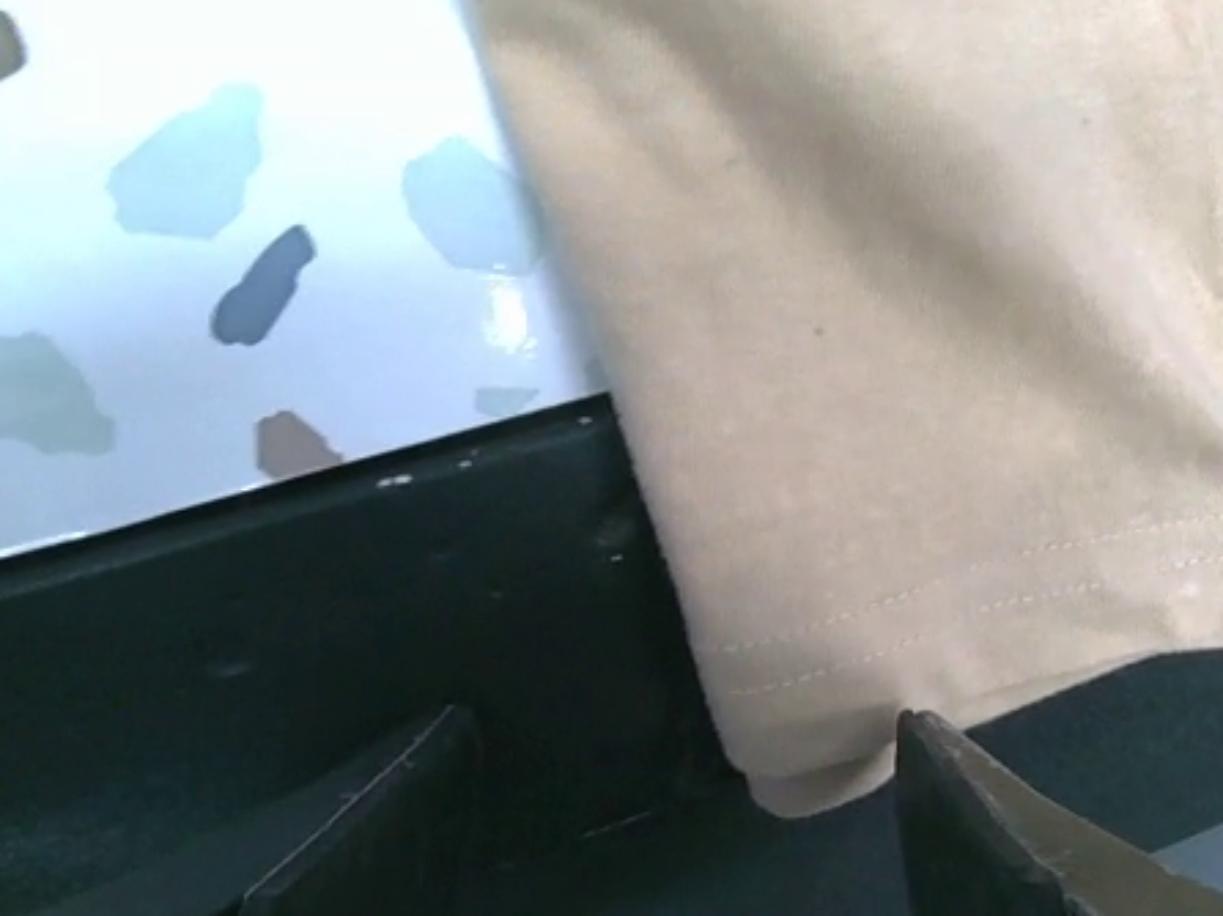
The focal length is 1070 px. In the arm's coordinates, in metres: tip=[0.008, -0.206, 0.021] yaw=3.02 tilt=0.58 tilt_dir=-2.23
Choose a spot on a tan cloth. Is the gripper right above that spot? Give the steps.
Tan cloth: at (1007, 231)
Spot straight below the gripper: (663, 707)
Error right in the image: about 0.047 m
Error up in the image: about 0.066 m
Image right, in the arm's axes = (cos(yaw), sin(yaw)) = (cos(3.02), sin(3.02)) = (-0.993, 0.121)
Image up, in the arm's axes = (-sin(yaw), cos(yaw)) = (-0.121, -0.993)
Move = error right * image right + error up * image up = 0.047 * (-0.993, 0.121) + 0.066 * (-0.121, -0.993) = (-0.055, -0.060) m
Target = tip + move = (0.008, -0.206) + (-0.055, -0.060) = (-0.047, -0.266) m
Distance to move = sqrt((-0.055)^2 + (-0.060)^2) = 0.081 m
Lined up (within 0.02 m)? 0.081 >= 0.02, so no
